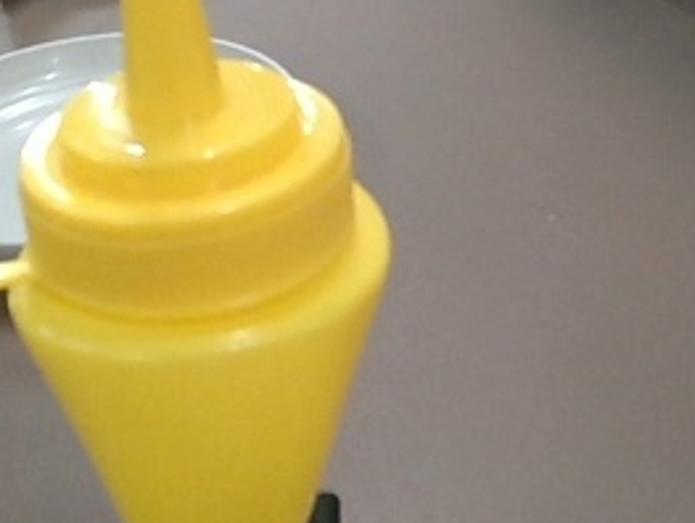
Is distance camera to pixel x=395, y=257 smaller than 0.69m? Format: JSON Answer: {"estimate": true}
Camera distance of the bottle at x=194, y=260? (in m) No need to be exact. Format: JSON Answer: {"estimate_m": 0.09}
